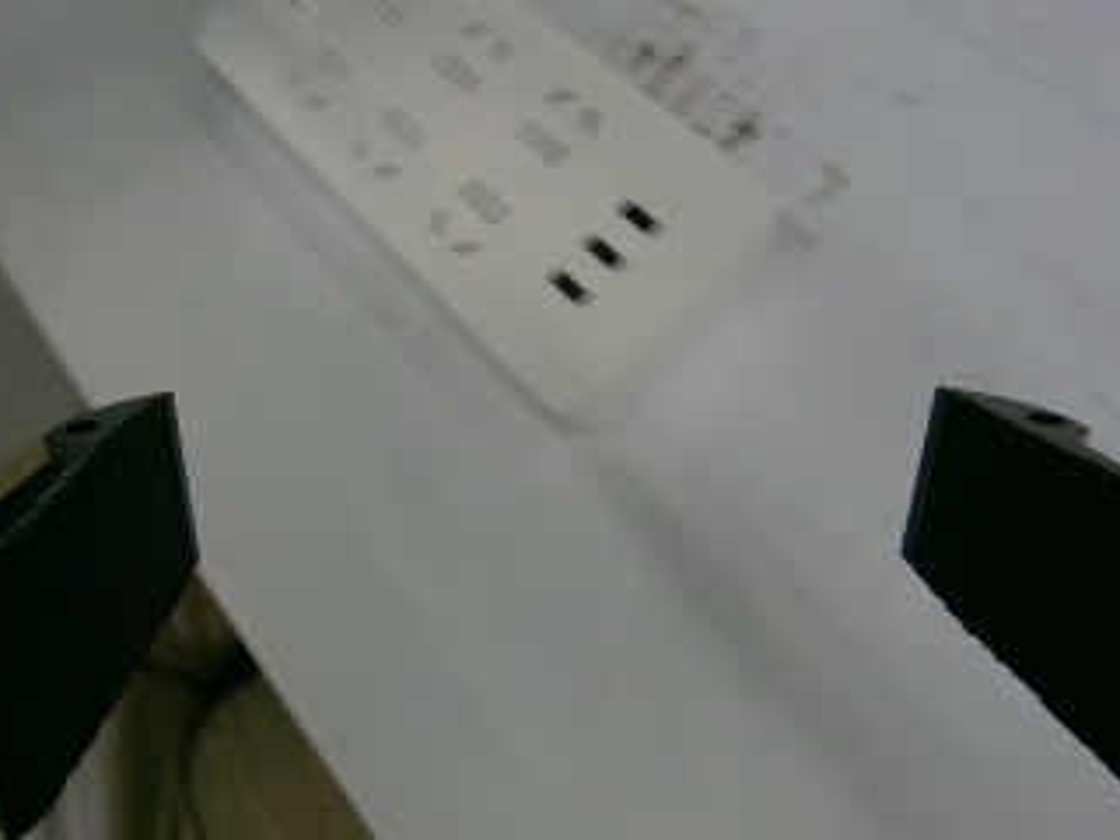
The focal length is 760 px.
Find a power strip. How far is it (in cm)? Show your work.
Position in the image: (547, 197)
Edges: (385, 240), (578, 47)
Span in pixels = sqrt((578 - 385)**2 + (240 - 47)**2) = 273 px
Actual span ~ 8.5 cm
Depth = focal length * actual span / span in pixels = 760 * 8.5 / 273 = 23.7 cm
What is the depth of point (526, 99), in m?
0.237
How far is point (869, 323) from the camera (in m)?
0.219
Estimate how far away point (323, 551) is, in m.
0.259
